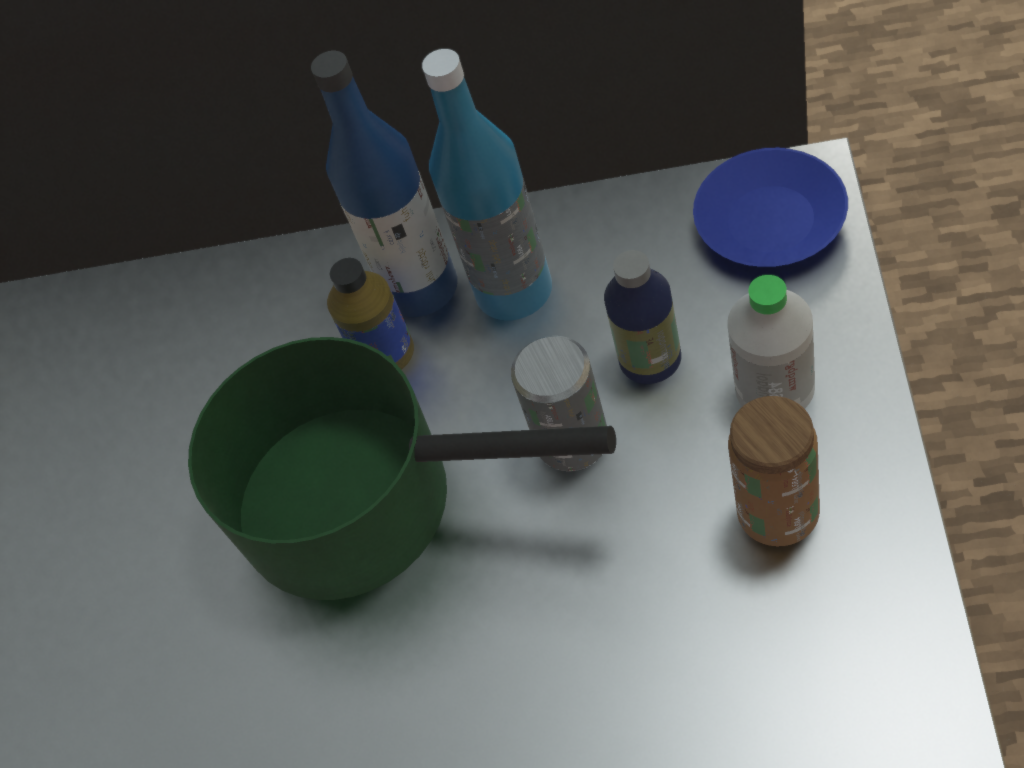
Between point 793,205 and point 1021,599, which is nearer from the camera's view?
point 793,205

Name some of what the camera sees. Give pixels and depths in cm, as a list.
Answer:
- bottle [368, 311]: 127.9 cm

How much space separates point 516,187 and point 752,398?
272mm

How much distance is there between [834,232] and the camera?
1.315 m

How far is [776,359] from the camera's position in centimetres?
116.8

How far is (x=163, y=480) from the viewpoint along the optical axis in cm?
133.9

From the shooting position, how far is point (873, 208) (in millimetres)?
2510

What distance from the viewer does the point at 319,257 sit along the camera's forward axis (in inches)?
57.16

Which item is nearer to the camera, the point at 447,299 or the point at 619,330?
the point at 619,330

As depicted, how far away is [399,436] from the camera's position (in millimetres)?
1309

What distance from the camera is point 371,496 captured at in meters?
1.280

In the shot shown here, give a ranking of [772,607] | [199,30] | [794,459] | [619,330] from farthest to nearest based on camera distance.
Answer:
[199,30]
[619,330]
[772,607]
[794,459]

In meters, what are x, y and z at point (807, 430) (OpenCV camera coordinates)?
(0.223, 0.035, 1.081)

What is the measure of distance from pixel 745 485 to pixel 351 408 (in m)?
0.403

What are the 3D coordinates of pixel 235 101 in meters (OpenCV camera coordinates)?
(-0.346, -0.353, 1.791)

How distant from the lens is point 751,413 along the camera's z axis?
3.602 ft

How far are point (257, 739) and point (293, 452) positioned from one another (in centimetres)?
27.1

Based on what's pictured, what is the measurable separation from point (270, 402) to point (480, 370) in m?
0.196
